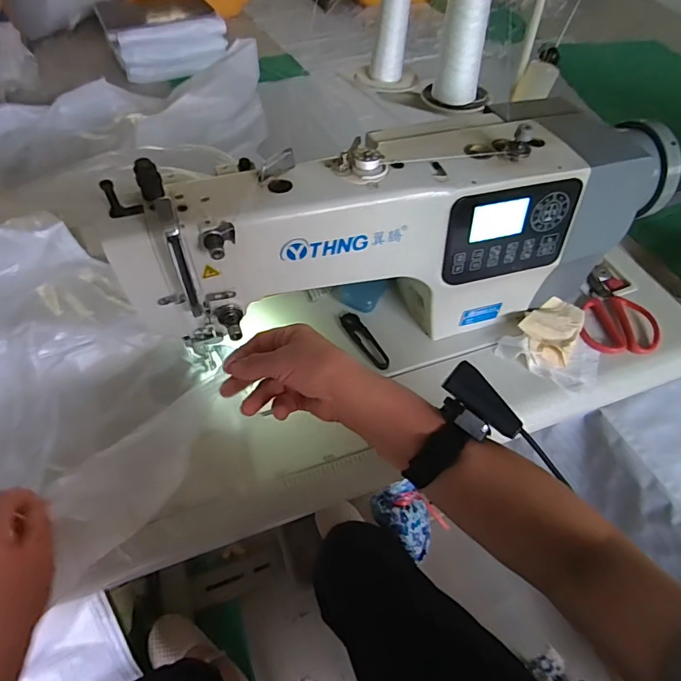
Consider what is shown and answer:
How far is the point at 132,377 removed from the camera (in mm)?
557

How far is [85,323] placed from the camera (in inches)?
22.31

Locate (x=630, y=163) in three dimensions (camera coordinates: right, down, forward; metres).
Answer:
(0.326, -0.199, 0.511)

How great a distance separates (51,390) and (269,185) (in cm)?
33.5

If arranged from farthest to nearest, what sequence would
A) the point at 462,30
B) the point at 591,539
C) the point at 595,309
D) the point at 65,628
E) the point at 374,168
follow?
the point at 65,628, the point at 462,30, the point at 595,309, the point at 374,168, the point at 591,539

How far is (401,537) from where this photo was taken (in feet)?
2.244

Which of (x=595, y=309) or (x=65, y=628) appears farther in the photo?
(x=65, y=628)

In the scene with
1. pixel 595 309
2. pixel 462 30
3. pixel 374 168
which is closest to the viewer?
pixel 374 168

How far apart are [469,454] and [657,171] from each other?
40.9 cm

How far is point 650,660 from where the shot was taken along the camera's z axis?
0.915 feet

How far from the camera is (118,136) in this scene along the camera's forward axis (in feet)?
5.061

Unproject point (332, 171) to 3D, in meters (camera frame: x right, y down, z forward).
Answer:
(-0.007, -0.158, 0.438)

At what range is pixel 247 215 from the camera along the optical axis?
0.395 metres

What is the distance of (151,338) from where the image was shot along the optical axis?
57.6 centimetres

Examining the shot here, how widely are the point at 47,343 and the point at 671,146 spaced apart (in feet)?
2.437

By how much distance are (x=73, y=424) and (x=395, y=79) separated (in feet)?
2.509

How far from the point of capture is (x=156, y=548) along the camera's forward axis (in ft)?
1.505

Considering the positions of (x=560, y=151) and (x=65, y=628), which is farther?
(x=65, y=628)

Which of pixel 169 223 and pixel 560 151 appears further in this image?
pixel 560 151

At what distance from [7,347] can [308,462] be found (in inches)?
13.92

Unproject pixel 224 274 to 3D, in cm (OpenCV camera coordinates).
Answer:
(-10.3, -5.9, 42.5)

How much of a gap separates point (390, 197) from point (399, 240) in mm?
44

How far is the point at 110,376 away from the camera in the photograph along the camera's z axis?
55.2 cm
